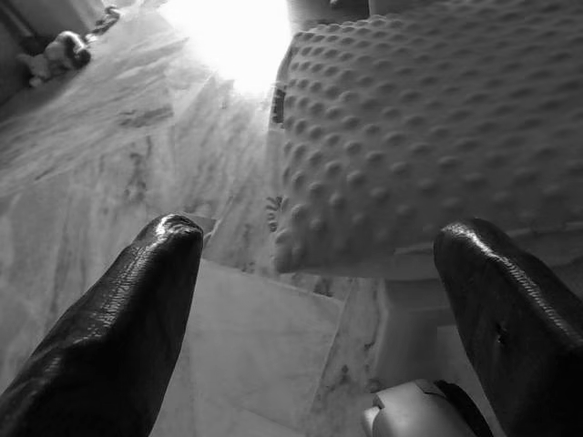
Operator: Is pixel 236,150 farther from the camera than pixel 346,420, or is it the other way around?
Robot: Pixel 236,150
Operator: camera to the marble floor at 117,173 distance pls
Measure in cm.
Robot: About 99.9cm
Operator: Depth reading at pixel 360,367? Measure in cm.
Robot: About 58.3cm
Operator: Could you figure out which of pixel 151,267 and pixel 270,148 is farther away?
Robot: Pixel 270,148
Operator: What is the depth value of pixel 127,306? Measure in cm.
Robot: About 6.2cm
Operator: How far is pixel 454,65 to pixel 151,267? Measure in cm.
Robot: About 26.9cm
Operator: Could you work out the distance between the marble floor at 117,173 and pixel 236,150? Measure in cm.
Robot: About 33.9cm
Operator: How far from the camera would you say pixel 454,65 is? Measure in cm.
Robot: About 26.7cm
